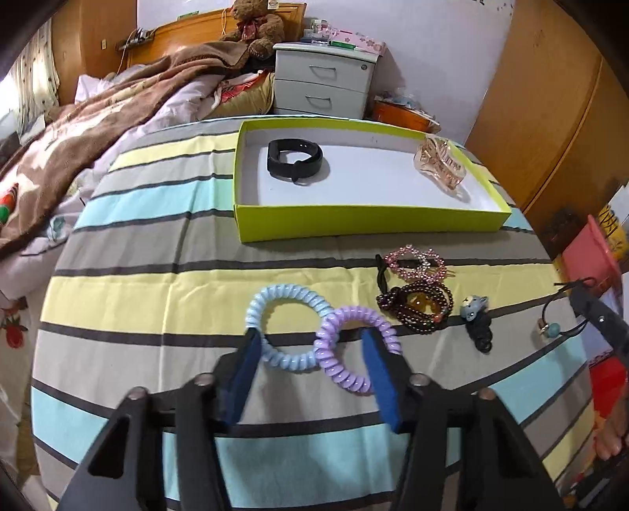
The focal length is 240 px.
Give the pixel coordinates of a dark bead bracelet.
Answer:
(416, 309)

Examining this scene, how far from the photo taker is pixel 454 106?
37.22 inches

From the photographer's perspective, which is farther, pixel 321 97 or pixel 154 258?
pixel 321 97

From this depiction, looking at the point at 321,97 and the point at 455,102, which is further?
the point at 455,102

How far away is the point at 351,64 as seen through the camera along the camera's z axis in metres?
0.642

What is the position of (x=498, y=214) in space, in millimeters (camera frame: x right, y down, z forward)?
(190, -57, 186)

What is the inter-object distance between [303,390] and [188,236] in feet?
0.441

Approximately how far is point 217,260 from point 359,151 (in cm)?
20.5

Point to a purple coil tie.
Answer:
(349, 346)

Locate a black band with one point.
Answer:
(295, 158)

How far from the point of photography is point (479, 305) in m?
0.140

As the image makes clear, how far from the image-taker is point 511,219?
24.0 centimetres

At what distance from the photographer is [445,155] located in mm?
228

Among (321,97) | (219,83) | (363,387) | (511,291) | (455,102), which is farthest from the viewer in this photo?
(455,102)

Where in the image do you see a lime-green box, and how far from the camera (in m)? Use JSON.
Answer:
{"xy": [369, 219], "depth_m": 0.168}

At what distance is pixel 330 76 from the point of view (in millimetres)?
702

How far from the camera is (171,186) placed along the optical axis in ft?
0.643

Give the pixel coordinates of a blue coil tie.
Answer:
(286,318)

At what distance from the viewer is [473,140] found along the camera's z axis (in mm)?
945

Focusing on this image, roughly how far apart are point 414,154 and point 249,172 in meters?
0.221

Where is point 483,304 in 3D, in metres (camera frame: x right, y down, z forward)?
(0.124, 0.025, 0.141)

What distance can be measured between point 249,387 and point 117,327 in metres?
0.108
